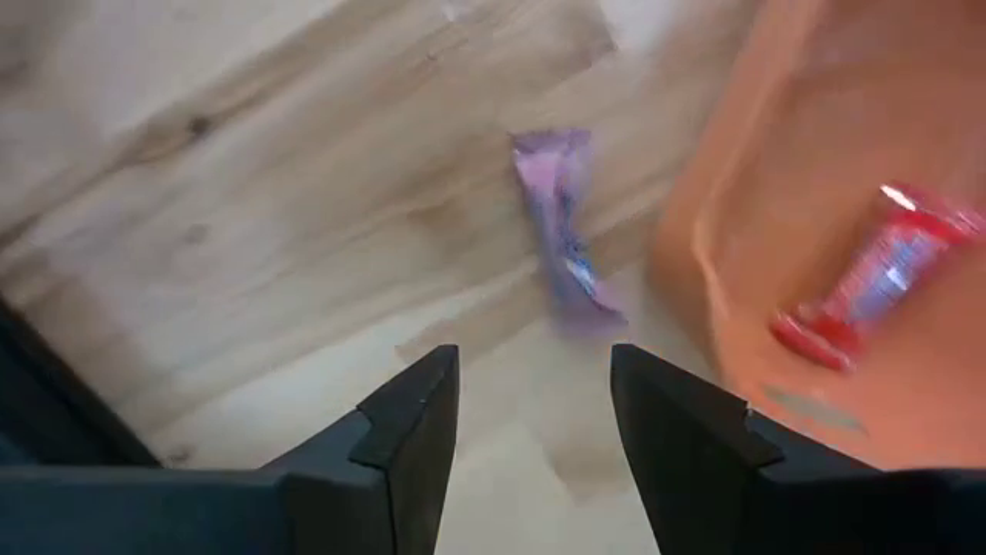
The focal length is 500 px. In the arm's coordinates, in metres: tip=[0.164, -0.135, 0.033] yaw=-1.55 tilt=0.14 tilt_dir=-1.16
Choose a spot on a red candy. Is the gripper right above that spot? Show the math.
Red candy: pixel (863, 281)
Going straight down, the gripper lands at: (507, 293)
Offset right in the picture: about 0.107 m
Offset up in the picture: about 0.007 m
Picture right, in the arm's axes = (cos(yaw), sin(yaw)) = (cos(-1.55), sin(-1.55)) = (0.021, -1.000)
Picture up, in the arm's axes = (-sin(yaw), cos(yaw)) = (1.000, 0.021)
Move = offset right * picture right + offset up * picture up = 0.107 * (0.021, -1.000) + 0.007 * (1.000, 0.021) = (0.009, -0.107) m
Target = tip + move = (0.164, -0.135) + (0.009, -0.107) = (0.173, -0.242) m
Distance to move = sqrt(0.009^2 + (-0.107)^2) = 0.107 m
Lined up (within 0.02 m)? 0.107 >= 0.02, so no
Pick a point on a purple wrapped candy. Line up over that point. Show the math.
Purple wrapped candy: pixel (558, 232)
Going straight down, the gripper lands at: (507, 293)
Offset right in the picture: about 0.015 m
Offset up in the picture: about 0.020 m
Picture right, in the arm's axes = (cos(yaw), sin(yaw)) = (cos(-1.55), sin(-1.55)) = (0.021, -1.000)
Picture up, in the arm's axes = (-sin(yaw), cos(yaw)) = (1.000, 0.021)
Move = offset right * picture right + offset up * picture up = 0.015 * (0.021, -1.000) + 0.020 * (1.000, 0.021) = (0.020, -0.015) m
Target = tip + move = (0.164, -0.135) + (0.020, -0.015) = (0.184, -0.150) m
Distance to move = sqrt(0.020^2 + (-0.015)^2) = 0.025 m
Lined up before the move (within 0.02 m)? 0.025 >= 0.02, so no
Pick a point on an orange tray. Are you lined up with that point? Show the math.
Orange tray: pixel (801, 185)
Going straight down, the gripper lands at: (507, 293)
Offset right in the picture: about 0.090 m
Offset up in the picture: about 0.034 m
Picture right, in the arm's axes = (cos(yaw), sin(yaw)) = (cos(-1.55), sin(-1.55)) = (0.021, -1.000)
Picture up, in the arm's axes = (-sin(yaw), cos(yaw)) = (1.000, 0.021)
Move = offset right * picture right + offset up * picture up = 0.090 * (0.021, -1.000) + 0.034 * (1.000, 0.021) = (0.036, -0.089) m
Target = tip + move = (0.164, -0.135) + (0.036, -0.089) = (0.200, -0.224) m
Distance to move = sqrt(0.036^2 + (-0.089)^2) = 0.096 m
Lined up (within 0.02 m)? 0.096 >= 0.02, so no
